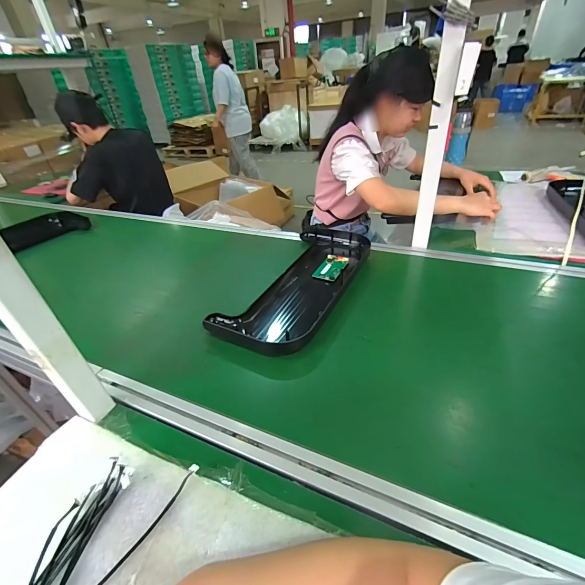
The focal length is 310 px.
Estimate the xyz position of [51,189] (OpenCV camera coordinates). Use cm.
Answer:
(-135.9, -57.8, 176.1)

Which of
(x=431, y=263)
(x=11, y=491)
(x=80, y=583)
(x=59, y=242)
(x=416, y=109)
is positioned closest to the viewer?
(x=80, y=583)

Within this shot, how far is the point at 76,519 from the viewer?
37.7 cm

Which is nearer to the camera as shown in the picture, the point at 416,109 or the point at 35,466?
the point at 35,466

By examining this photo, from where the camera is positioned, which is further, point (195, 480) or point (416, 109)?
point (416, 109)

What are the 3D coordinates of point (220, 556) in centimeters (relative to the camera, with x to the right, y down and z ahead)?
(-7.9, 29.0, 34.4)

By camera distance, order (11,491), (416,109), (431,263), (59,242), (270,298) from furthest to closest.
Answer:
(59,242), (416,109), (431,263), (270,298), (11,491)

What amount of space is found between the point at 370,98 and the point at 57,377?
1.164m

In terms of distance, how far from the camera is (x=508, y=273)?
787 millimetres

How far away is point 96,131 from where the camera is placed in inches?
64.50

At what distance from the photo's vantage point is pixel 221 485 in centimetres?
40.8

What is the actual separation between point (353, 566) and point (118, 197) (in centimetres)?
191.7

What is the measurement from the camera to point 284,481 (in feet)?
1.364

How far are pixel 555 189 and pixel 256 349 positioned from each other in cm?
113.7

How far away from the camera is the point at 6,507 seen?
423mm

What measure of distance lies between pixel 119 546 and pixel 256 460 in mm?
178

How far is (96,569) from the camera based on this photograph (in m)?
0.345

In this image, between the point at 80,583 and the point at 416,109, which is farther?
the point at 416,109

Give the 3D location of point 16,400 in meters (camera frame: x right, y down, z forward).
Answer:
(-0.930, 0.363, 1.052)

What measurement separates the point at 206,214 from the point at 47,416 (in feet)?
4.324

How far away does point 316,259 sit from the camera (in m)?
0.869

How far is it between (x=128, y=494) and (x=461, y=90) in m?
0.912

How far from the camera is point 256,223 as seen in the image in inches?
73.61
